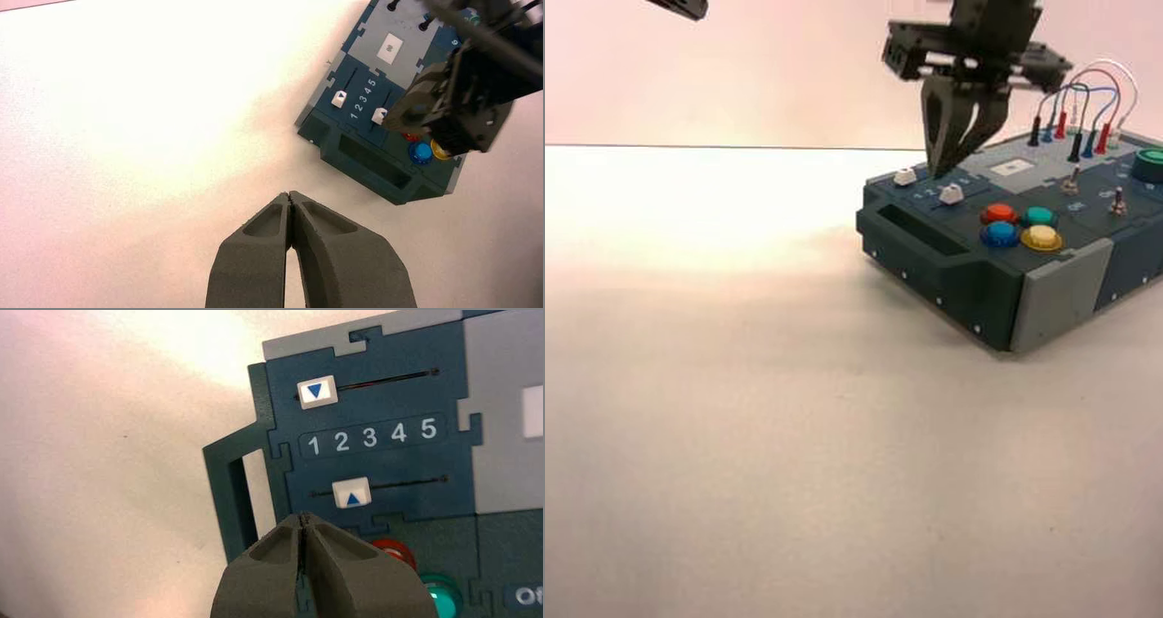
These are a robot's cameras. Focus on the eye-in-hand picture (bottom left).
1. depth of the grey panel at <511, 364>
The grey panel at <511, 364> sits about 5.8in away.
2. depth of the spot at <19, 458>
The spot at <19, 458> sits about 13.0in away.
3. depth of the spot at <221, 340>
The spot at <221, 340> sits about 10.3in away.
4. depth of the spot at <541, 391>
The spot at <541, 391> sits about 5.8in away.
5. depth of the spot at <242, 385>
The spot at <242, 385> sits about 10.4in away.
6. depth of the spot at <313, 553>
The spot at <313, 553> sits about 4.4in away.
